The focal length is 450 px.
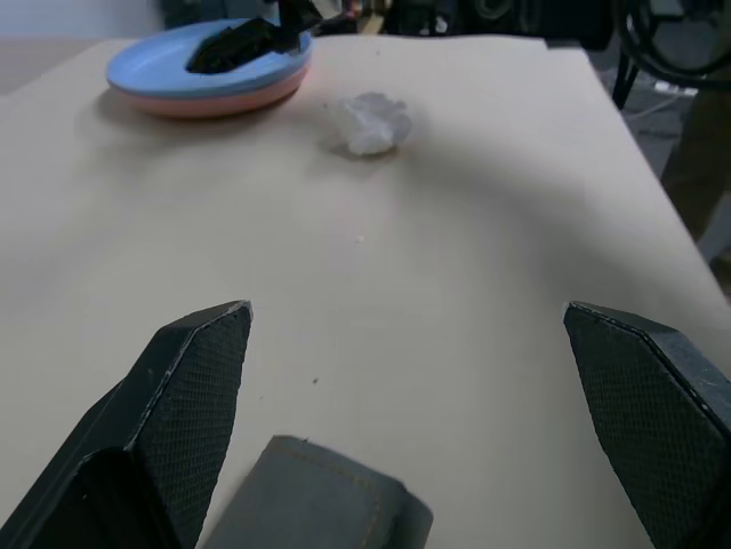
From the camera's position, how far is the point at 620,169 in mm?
315

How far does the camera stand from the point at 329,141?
35.9 cm

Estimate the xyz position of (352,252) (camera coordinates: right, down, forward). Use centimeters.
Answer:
(-0.8, -1.4, 25.8)

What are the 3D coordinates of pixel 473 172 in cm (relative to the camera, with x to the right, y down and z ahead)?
(7.5, -7.4, 31.7)

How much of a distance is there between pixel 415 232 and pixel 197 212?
5.67 inches

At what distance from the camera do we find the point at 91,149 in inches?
14.69

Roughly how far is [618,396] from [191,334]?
0.074 m

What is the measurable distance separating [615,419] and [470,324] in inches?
5.22

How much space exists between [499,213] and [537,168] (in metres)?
0.065

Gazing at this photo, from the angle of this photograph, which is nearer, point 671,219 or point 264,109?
point 671,219

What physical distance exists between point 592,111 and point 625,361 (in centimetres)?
37.3

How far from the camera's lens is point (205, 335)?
0.076 metres

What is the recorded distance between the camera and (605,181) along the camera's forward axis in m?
0.304

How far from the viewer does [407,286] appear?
235 millimetres

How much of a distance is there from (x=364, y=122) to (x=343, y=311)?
0.529 feet

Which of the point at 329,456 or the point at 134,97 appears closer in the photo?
the point at 329,456

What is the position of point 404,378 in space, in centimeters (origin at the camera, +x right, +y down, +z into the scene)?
(1.7, 4.3, 19.4)

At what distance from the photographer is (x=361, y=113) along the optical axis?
32.3 centimetres

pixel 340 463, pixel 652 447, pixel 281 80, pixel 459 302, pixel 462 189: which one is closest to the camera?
pixel 652 447

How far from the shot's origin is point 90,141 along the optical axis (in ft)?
1.260

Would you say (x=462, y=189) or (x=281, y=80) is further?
(x=281, y=80)

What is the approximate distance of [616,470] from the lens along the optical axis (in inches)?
3.20

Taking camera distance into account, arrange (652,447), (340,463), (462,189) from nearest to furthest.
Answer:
1. (652,447)
2. (340,463)
3. (462,189)
